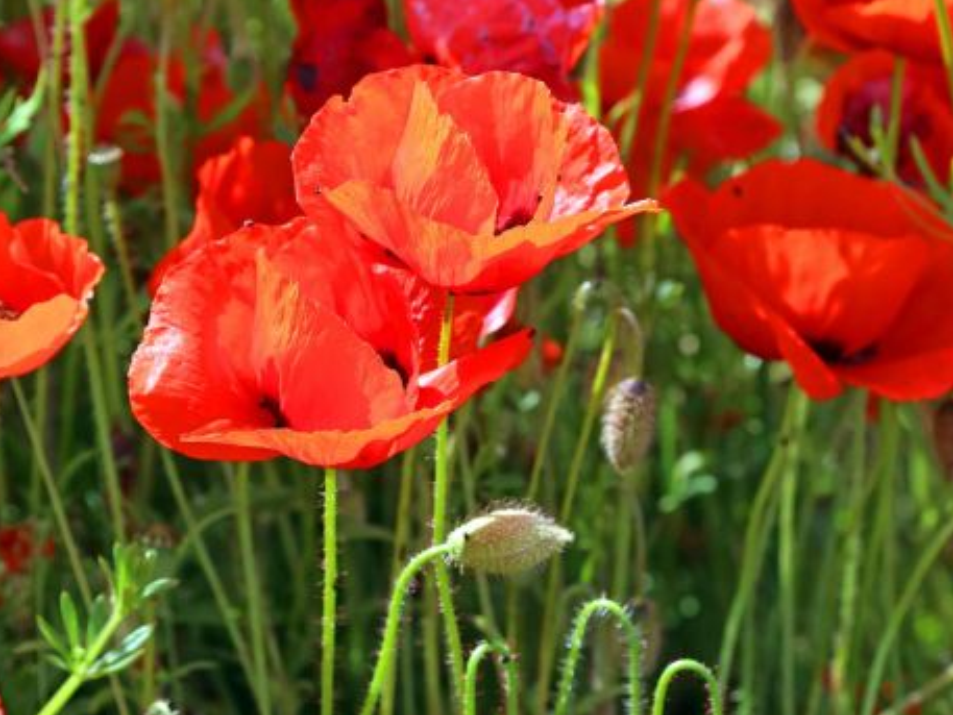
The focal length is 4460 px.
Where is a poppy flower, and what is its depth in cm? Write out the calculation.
Pixel: (301, 355)
Edge pixels: (138, 344), (524, 359)
Size in pixels = sqrt((524 - 138)^2 + (359 - 344)^2) = 386 px
Actual size: about 7.2 cm
Distance from the camera = focal length * actual size / size in pixels = 4460 * 7.2 / 386 = 83.2 cm
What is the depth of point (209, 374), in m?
0.828
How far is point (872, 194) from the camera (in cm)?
96.1
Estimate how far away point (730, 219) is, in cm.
95.1
